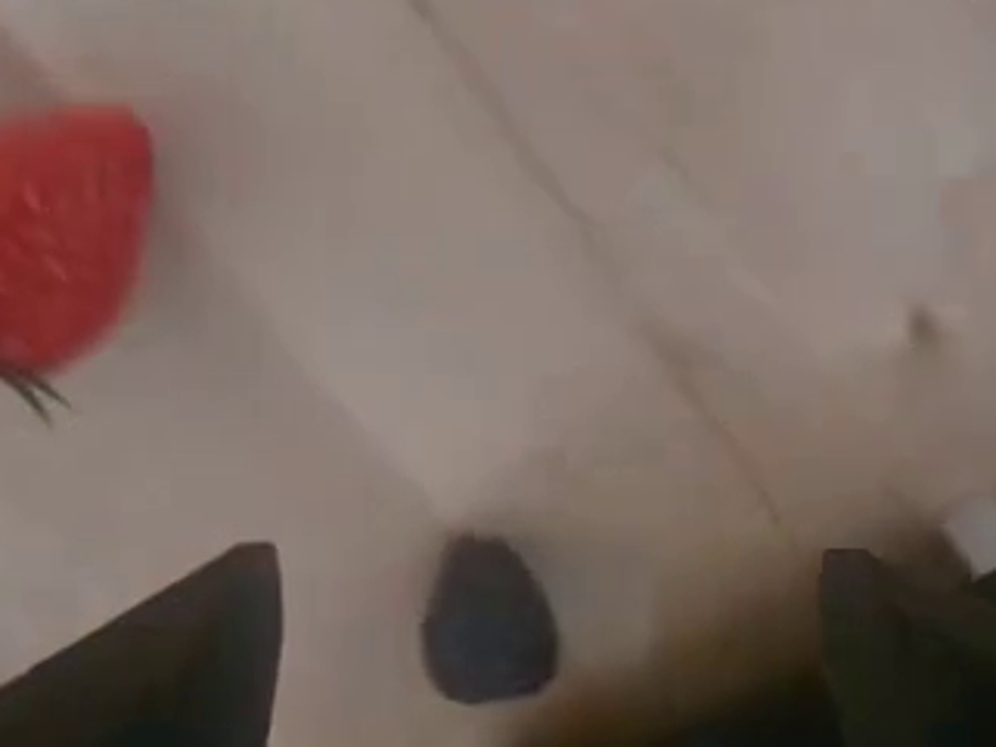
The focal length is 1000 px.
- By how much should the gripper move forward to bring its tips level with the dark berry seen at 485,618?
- 6.4 cm
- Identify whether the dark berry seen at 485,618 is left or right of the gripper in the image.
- Left
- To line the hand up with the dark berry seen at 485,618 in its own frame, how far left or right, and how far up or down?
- 1.0 cm to the left, 3.9 cm down
